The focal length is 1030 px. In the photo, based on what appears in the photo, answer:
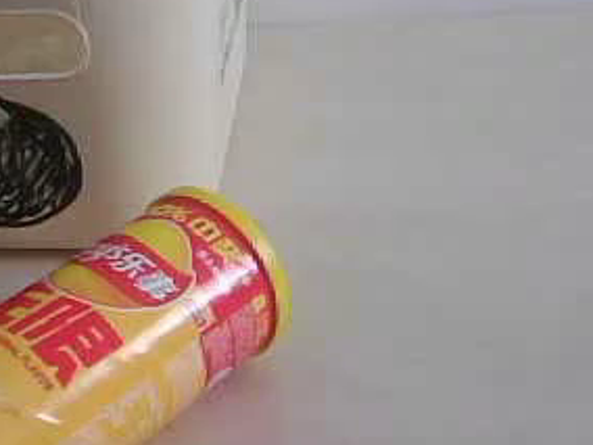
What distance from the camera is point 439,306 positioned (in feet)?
1.384

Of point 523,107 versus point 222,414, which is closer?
point 222,414

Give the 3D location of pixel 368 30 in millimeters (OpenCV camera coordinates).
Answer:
(45, -121, 657)

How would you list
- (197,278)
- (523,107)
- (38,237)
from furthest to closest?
1. (523,107)
2. (38,237)
3. (197,278)

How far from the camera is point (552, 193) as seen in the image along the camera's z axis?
0.491m

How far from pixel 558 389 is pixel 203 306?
0.137m

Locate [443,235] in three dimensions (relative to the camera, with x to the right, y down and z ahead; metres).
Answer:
(0.066, 0.006, 0.465)

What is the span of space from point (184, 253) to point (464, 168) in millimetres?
209

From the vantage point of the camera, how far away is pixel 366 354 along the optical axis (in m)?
0.399

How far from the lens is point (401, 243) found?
461 mm

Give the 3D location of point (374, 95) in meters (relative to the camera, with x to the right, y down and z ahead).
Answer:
(0.044, -0.071, 0.582)

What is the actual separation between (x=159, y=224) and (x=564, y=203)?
212mm

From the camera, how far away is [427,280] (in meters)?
0.437

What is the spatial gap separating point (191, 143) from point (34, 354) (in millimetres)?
158

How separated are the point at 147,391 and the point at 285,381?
7.6cm

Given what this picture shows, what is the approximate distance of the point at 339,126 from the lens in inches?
21.80

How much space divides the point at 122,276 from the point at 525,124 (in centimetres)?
28.6

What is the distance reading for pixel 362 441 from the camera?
36.0cm

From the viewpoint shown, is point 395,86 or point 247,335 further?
point 395,86

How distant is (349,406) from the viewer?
375mm

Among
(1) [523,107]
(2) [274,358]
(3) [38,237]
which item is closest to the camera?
(2) [274,358]

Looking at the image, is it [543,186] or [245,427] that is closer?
[245,427]

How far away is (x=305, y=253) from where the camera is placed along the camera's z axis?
1.496 ft
